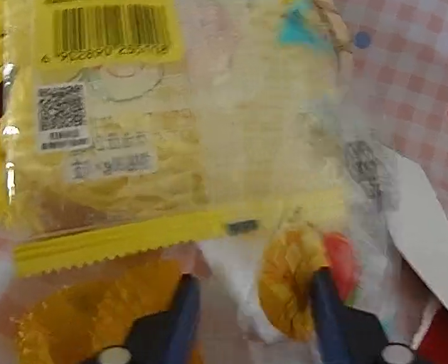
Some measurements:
Pixel (145, 67) further away than pixel (329, 335)? Answer: Yes.
What depth would a depth sensor at the camera report for pixel (328, 109)? In meters, please. Leave out the unit. Answer: 0.141
From the camera's viewpoint, is pixel (6, 14) closer in than pixel (390, 9)? Answer: Yes.
Tell me how far into the scene pixel (193, 222) sits, measured from the camera. In meters, please. Leave out the unit. Answer: 0.110
I want to know how far pixel (130, 215) is from the camera. In meters, please. Leave out the unit. Answer: 0.106
I'm wondering how far pixel (130, 215) is from pixel (193, 222). In meters, please. Leave out the unit. Answer: 0.018
